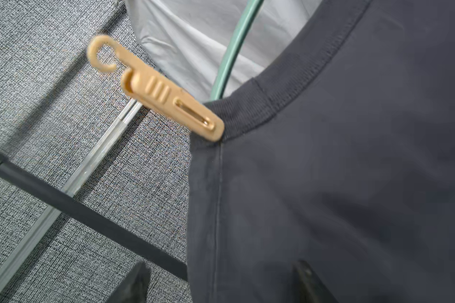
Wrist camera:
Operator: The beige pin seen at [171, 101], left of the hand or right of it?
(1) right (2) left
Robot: 2
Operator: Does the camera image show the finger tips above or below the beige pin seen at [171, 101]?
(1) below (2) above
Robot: 1
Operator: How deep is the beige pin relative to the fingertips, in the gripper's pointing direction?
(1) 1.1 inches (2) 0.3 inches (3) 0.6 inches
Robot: 1
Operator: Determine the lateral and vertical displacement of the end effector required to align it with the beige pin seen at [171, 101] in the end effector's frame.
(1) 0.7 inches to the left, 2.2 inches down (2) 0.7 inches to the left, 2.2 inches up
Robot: 2
